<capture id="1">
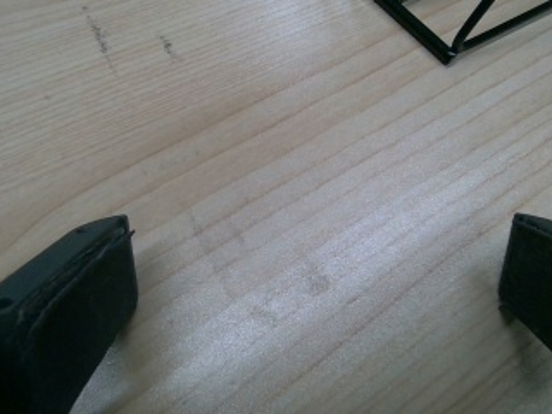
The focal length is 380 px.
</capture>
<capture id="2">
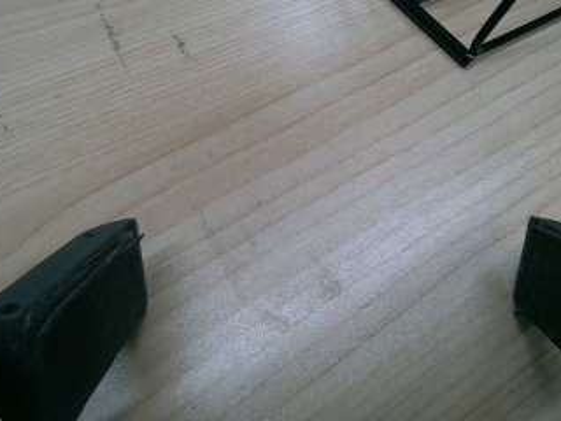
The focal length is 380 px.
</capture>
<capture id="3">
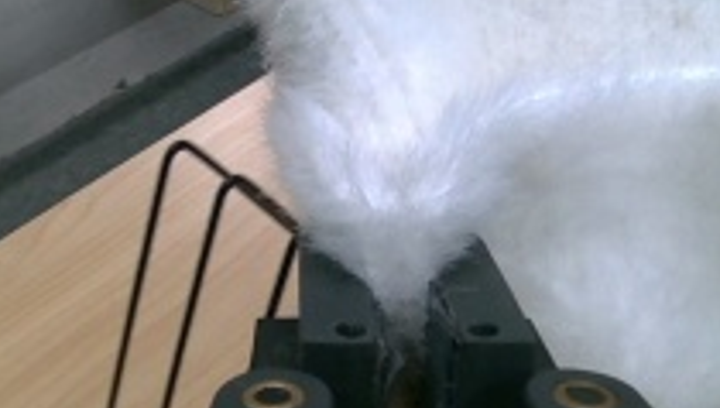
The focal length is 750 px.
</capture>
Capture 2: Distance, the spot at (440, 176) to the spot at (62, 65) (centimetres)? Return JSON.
{"result_cm": 13.5}
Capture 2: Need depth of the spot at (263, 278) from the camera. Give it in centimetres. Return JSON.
{"result_cm": 10.1}
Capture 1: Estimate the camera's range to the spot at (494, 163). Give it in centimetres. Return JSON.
{"result_cm": 11.4}
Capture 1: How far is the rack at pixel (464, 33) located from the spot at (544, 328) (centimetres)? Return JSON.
{"result_cm": 10.1}
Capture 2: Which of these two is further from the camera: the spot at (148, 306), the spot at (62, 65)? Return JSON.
{"result": "spot at (62, 65)"}
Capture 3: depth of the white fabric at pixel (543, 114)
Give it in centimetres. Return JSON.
{"result_cm": 9.6}
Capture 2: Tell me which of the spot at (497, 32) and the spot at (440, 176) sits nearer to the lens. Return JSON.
{"result": "spot at (440, 176)"}
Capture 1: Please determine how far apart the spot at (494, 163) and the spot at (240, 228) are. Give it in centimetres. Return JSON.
{"result_cm": 8.0}
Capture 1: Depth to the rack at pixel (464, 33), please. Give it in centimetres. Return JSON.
{"result_cm": 12.8}
